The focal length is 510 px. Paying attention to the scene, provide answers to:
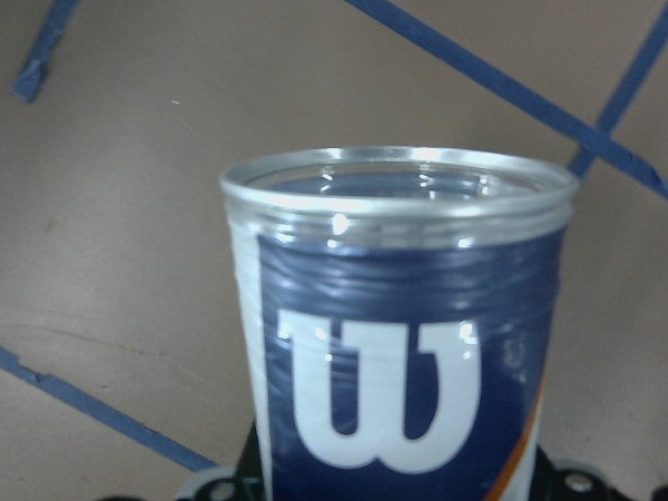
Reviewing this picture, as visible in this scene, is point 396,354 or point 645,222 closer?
point 396,354

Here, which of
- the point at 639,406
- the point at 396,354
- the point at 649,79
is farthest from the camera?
the point at 639,406

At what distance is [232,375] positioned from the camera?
0.259m

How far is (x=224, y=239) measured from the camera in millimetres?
249

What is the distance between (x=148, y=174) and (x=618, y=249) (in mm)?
229

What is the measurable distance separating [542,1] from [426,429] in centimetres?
20.7

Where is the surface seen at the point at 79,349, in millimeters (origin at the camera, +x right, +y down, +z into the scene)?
(-126, 49, 258)

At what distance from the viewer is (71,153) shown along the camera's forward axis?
244 millimetres

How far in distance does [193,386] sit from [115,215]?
0.092 m

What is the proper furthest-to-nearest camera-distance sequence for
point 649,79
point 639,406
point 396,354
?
point 639,406, point 649,79, point 396,354

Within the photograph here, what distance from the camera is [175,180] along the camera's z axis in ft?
0.805

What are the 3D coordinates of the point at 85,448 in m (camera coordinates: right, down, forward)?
(-0.126, 0.101, 0.266)

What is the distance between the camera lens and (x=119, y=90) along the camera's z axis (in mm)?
240

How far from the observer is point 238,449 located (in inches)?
10.42

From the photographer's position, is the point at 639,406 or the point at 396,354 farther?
the point at 639,406

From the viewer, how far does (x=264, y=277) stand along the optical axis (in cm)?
11.6

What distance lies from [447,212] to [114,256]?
0.596 ft

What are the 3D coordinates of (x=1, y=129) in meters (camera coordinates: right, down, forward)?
(-0.156, -0.057, 0.243)

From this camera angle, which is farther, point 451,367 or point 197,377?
point 197,377

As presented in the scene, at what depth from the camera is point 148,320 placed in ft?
0.839

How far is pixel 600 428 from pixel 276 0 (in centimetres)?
26.3

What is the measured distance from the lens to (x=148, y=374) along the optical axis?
26.0cm
